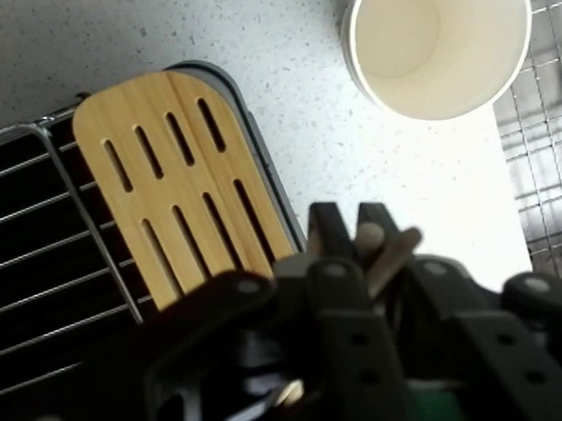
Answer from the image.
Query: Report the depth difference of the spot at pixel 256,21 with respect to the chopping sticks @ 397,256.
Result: 26.9 cm
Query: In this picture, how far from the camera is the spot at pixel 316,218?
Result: 15.8 cm
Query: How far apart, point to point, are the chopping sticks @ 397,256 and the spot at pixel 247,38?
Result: 30.4 cm
